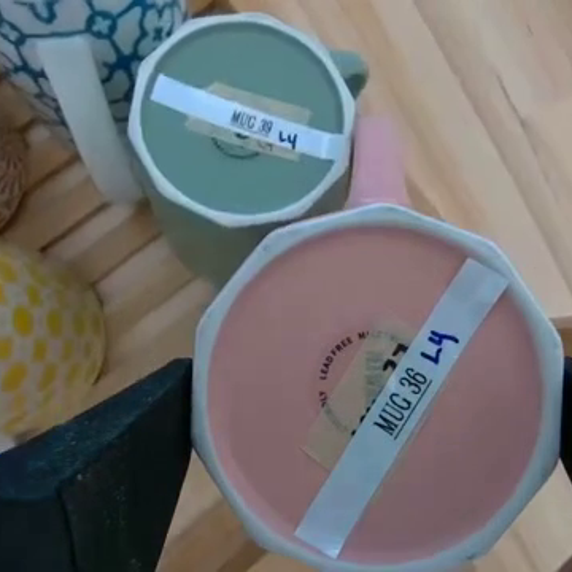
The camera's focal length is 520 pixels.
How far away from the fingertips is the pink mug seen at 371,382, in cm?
Looks like 1.1 centimeters.
